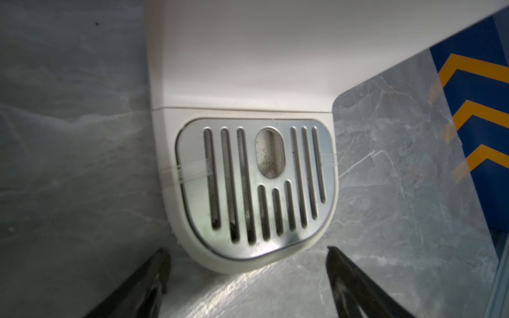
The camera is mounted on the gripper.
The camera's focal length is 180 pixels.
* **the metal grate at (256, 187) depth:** 10 cm
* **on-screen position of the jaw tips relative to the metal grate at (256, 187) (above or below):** below
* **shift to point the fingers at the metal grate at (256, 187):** right 0 cm; up 3 cm
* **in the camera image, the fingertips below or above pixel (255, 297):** above
